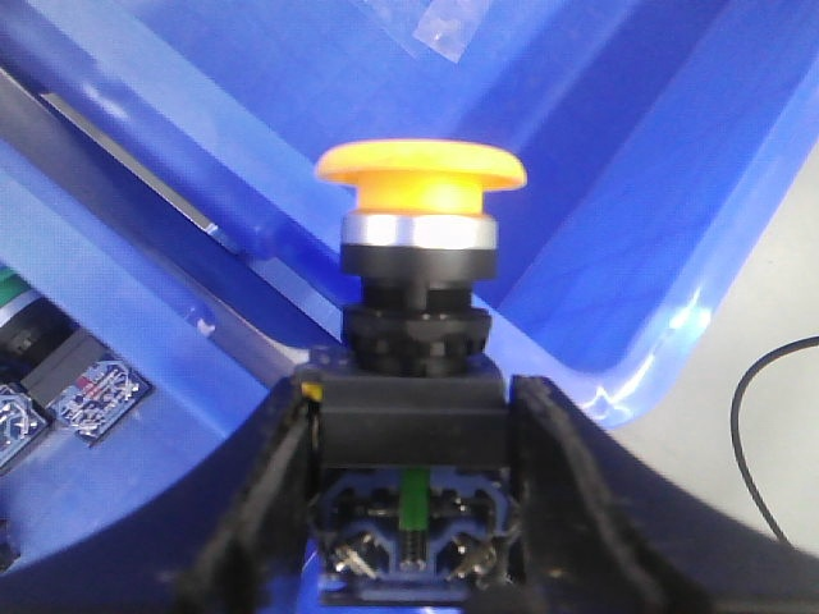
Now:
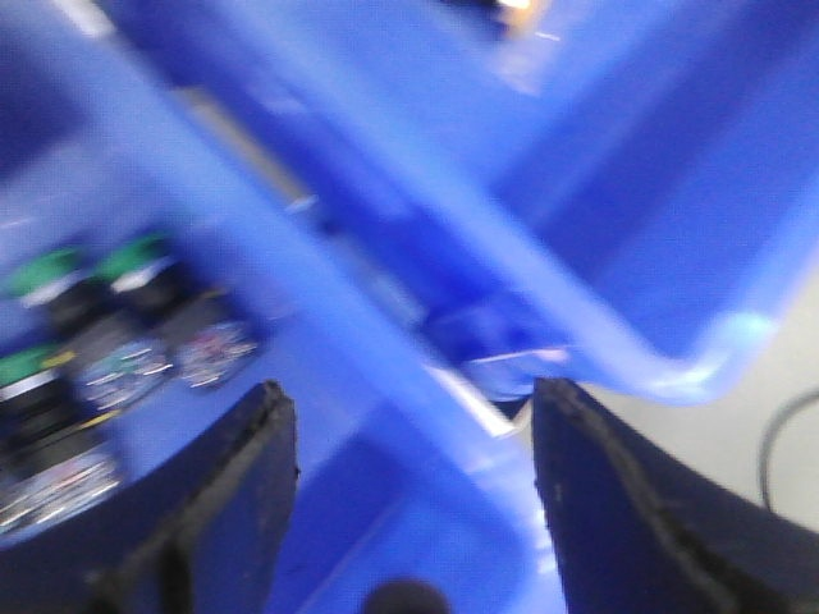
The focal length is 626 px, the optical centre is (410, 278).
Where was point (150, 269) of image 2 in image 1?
[4, 310]
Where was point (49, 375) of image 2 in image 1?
out of view
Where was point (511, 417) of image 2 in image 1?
hidden
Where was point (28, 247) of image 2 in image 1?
out of view
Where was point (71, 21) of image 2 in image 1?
out of view
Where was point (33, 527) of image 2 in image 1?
out of view
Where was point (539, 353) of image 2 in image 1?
hidden
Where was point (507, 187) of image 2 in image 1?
hidden
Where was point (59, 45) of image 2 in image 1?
out of view
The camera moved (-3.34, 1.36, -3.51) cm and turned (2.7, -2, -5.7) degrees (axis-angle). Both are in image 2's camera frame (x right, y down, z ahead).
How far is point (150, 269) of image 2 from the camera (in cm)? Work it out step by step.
Match in image 1: (4, 310)
Lens distortion: small
Corrected for the turn = (4, 310) rotated by (-2.7, 2, 5.7) degrees = (31, 300)
Parallax in x = 31 - 150 = -119 px
Pixels from centre = 31 - 410 = -379 px
Depth = (focal length * move right - pixels from centre * move ahead) / parallax = (626 * (-3.34) - (-379) * (-3.51)) / (-119) = (-2090.84 - 1330.29) / (-119) = -3421.13 / (-119) = 28.7 cm
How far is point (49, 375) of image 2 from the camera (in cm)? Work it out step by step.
Match in image 1: out of view, so can't triangulate
Depth ~ 28.1 cm
